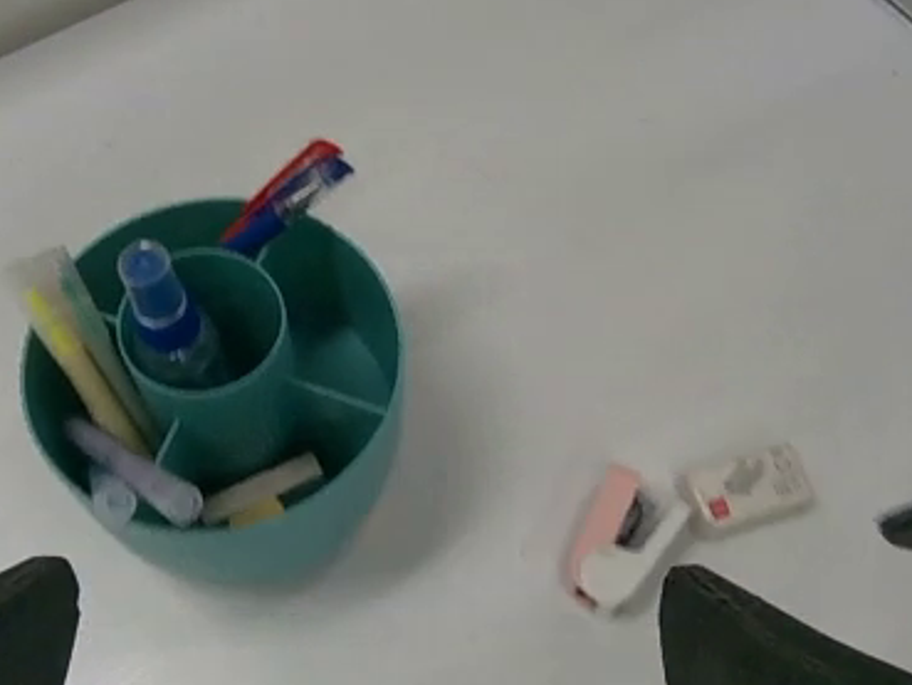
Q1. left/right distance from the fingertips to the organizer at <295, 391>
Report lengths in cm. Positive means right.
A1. -3.6

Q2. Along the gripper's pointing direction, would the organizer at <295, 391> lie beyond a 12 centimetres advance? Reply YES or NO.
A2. YES

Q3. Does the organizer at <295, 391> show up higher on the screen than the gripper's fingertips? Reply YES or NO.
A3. YES

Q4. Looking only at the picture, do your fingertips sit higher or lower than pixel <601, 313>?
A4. lower

